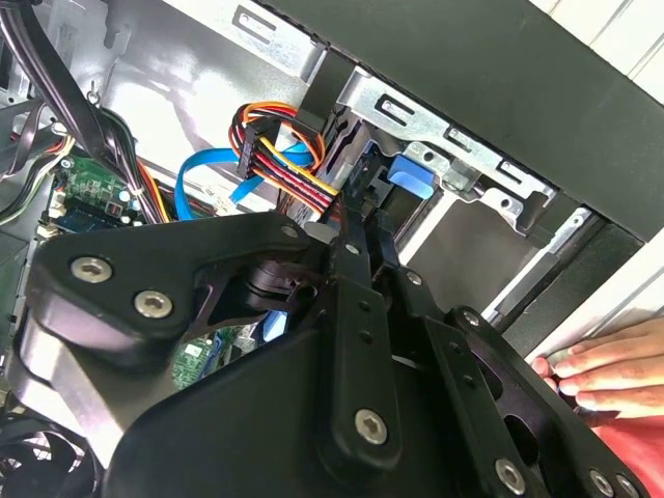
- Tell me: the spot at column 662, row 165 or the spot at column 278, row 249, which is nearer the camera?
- the spot at column 278, row 249
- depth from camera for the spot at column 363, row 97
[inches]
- about 4.9 inches
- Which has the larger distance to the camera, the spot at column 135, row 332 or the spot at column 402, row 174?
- the spot at column 402, row 174
